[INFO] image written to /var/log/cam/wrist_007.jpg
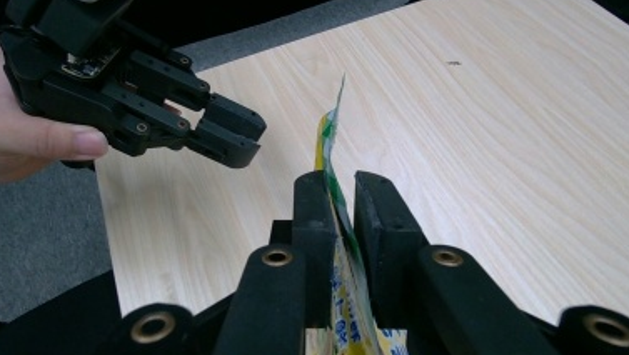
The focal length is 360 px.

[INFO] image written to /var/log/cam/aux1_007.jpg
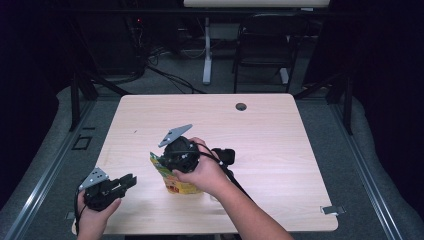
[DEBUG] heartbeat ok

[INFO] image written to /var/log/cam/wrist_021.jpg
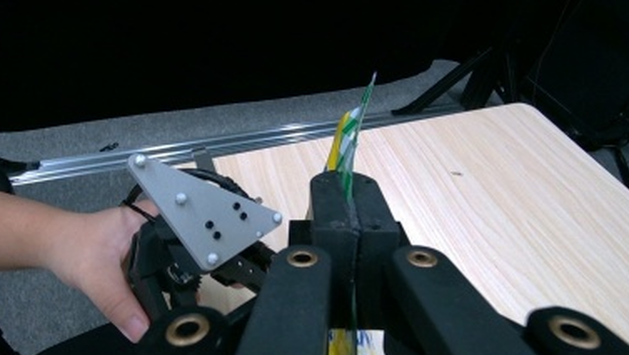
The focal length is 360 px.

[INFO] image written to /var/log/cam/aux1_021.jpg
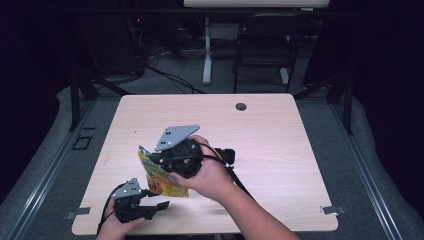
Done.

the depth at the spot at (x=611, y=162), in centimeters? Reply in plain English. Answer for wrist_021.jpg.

Around 143.4 centimetres.

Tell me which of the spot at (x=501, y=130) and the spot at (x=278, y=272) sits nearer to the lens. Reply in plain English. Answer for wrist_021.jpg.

That's the spot at (x=278, y=272).

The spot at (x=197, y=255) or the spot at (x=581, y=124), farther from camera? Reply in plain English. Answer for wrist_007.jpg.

That would be the spot at (x=581, y=124).

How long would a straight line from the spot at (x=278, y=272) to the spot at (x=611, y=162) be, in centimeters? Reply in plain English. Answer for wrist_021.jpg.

Estimated: 180.2 centimetres.

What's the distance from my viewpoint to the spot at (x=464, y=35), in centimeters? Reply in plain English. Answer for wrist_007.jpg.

Looks like 41.4 centimetres.

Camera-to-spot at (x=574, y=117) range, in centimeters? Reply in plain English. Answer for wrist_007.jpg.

Around 35.1 centimetres.

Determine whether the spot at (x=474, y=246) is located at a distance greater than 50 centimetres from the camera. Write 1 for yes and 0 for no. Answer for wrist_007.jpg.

0

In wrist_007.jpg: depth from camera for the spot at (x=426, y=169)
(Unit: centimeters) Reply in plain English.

Somewhere near 32.2 centimetres.

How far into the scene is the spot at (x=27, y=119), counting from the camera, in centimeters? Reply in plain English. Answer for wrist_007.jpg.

Estimated at 18.9 centimetres.

